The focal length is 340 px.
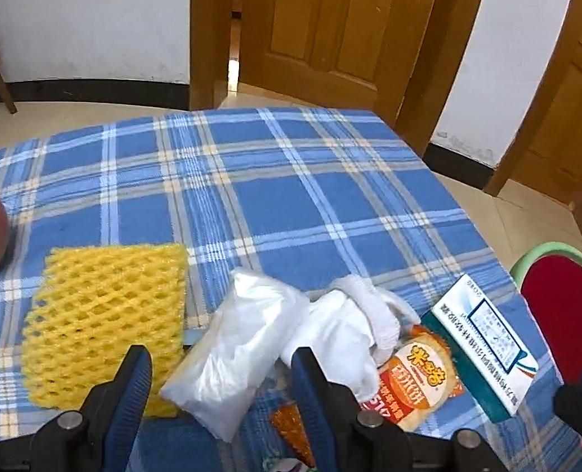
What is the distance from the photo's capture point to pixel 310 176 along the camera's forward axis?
0.907 ft

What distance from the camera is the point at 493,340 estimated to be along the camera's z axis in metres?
0.182

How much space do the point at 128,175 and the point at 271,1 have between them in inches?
55.95

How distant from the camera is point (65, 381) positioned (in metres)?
0.116

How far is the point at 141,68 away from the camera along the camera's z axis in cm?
121.2

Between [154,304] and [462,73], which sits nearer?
[154,304]

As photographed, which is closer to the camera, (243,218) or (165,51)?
(243,218)

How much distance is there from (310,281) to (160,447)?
4.96 inches

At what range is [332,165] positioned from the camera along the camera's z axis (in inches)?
11.54

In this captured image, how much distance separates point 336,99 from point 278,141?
1.328 meters

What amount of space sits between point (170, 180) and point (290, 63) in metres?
1.412

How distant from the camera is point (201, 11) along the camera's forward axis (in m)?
1.015

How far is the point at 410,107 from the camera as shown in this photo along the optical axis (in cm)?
130.7

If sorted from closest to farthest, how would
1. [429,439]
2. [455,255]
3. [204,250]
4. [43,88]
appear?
1. [429,439]
2. [204,250]
3. [455,255]
4. [43,88]

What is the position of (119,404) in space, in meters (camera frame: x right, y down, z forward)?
(-0.044, 0.045, 0.074)

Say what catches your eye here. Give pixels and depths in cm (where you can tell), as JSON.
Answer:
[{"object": "checked tablecloth", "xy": [229, 187], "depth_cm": 24.8}, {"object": "clear plastic bag", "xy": [239, 352]}, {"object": "yellow foam net", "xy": [109, 321]}, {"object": "orange snack packet", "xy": [415, 383], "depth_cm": 15.2}, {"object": "bunched white cloth", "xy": [346, 327], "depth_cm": 14.2}]

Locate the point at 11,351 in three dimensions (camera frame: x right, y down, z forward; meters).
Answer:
(-0.148, 0.061, 0.131)

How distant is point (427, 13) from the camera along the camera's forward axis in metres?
1.075
